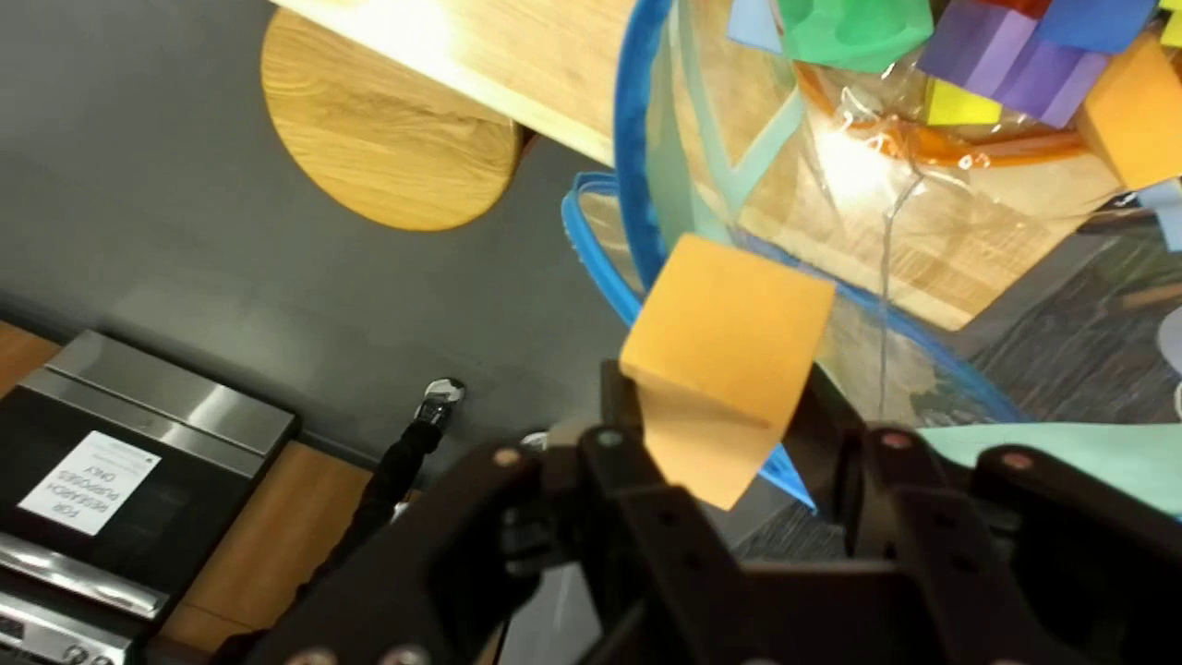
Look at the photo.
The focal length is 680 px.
Prompt: One person says the green block at (843,33) is left of the purple block at (1053,77) in the camera view; another says right. Which word did the correct person use: right or left?
Response: left

Prompt: Which way could the purple block at (1053,77) slide in the image and risk hitting the green block at (843,33), left or right?
Response: left

